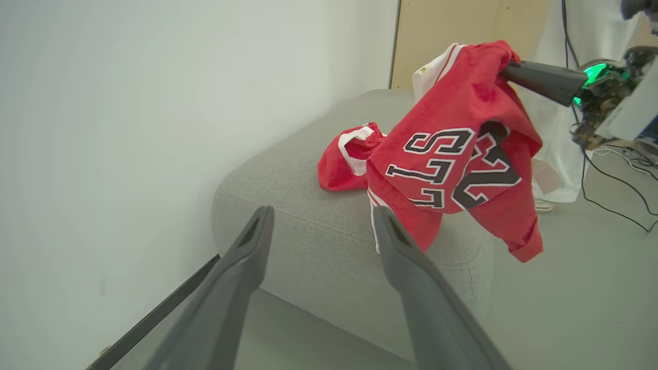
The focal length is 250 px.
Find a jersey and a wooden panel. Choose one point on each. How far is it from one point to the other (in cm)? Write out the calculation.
Jersey: at (452, 154), depth: about 20.8 cm
Wooden panel: at (452, 25), depth: about 145.2 cm
Gap across the image: about 108.2 cm
Depth gap = 145.2 - 20.8 = 124.4 cm
Total distance = sqrt(gap across the image^2 + depth gap^2) = sqrt(108.2^2 + 124.4^2) = 164.9 cm
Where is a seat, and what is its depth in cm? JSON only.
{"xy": [288, 205], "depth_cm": 44.2}
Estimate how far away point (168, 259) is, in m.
0.571
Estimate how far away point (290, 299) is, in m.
0.493
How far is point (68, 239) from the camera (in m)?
0.389
